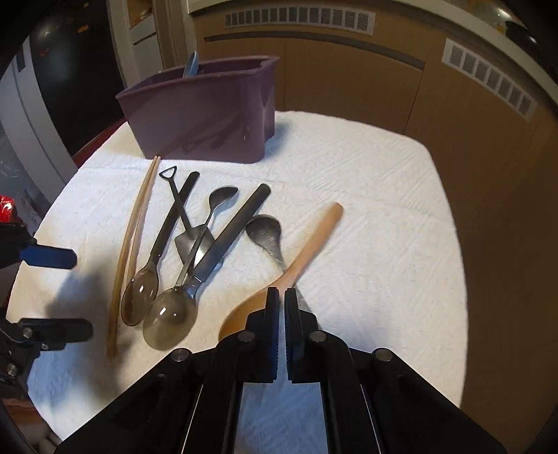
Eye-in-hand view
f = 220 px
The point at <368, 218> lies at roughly 7.2 inches from the camera.
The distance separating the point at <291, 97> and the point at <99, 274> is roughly 30.5 inches.
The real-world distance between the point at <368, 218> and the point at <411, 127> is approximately 20.4 inches.
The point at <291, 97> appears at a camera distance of 26.1 inches.
